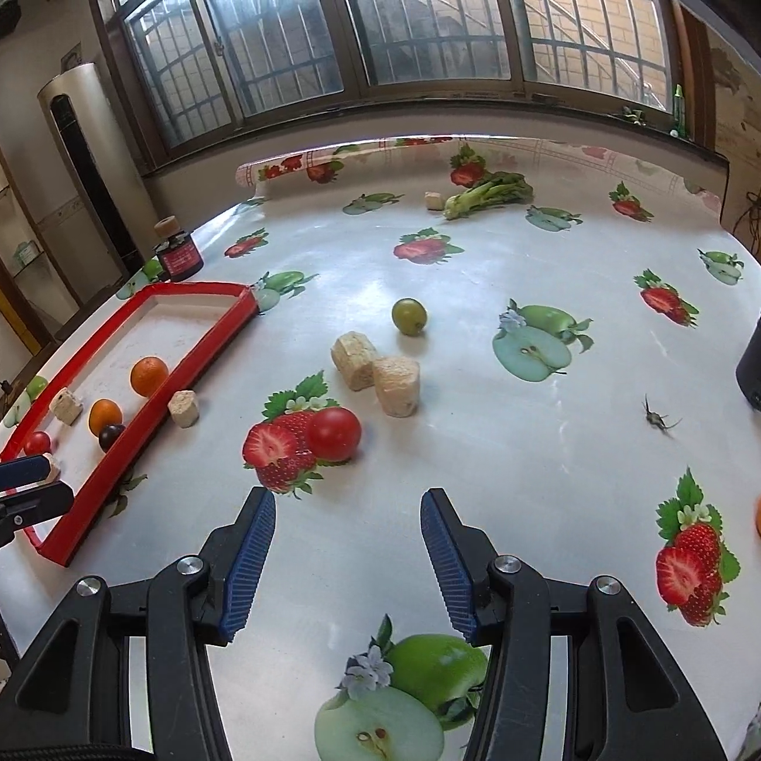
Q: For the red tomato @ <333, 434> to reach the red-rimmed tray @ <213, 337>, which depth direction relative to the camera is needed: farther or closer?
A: farther
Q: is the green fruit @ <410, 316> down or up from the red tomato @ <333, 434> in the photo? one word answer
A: up
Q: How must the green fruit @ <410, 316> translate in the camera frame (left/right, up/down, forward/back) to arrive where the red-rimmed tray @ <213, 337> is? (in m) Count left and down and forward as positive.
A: (0.158, 0.007, 0.034)
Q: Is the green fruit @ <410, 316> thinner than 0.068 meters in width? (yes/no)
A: Yes.
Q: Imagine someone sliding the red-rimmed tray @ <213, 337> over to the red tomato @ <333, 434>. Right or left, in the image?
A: right
